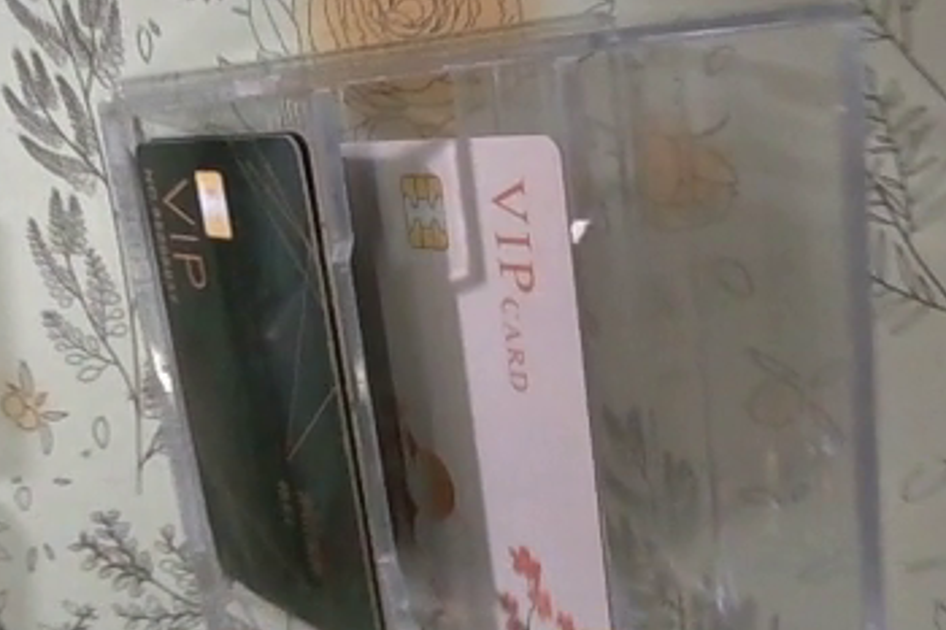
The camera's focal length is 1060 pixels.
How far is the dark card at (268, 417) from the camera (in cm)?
18.1
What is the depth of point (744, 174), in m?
0.190
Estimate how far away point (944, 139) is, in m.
0.185
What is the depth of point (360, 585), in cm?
16.7
